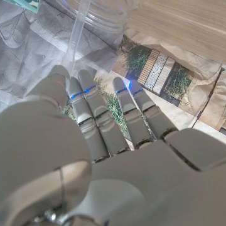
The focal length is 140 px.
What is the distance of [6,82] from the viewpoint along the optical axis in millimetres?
635

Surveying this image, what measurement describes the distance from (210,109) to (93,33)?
1.604 feet

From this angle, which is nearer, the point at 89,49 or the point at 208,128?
the point at 208,128

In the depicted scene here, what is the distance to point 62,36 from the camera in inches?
22.34

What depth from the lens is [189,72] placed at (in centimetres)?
46.7

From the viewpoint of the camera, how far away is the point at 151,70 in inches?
19.19

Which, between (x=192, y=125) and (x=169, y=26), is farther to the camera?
(x=192, y=125)

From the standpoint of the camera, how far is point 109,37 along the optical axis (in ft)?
1.732

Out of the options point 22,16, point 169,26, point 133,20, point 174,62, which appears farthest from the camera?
point 22,16

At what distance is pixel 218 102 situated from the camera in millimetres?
448

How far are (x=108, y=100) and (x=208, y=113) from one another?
34.5 centimetres

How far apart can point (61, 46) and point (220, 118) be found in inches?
24.91

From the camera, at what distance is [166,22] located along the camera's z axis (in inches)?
14.36

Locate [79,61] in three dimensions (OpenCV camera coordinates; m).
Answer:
(-0.135, -0.193, 0.582)

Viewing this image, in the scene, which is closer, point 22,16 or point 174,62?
point 174,62

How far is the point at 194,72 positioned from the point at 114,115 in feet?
1.020

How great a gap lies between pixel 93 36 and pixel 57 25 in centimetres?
14.8

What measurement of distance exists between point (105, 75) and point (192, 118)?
0.333 m

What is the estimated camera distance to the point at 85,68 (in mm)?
557

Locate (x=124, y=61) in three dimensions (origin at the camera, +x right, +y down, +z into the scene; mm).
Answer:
(43, -167, 503)

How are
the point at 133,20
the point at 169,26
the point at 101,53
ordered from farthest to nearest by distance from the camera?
1. the point at 101,53
2. the point at 133,20
3. the point at 169,26

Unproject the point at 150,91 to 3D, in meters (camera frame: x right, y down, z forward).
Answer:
(0.133, -0.070, 0.492)

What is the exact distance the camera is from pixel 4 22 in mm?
619
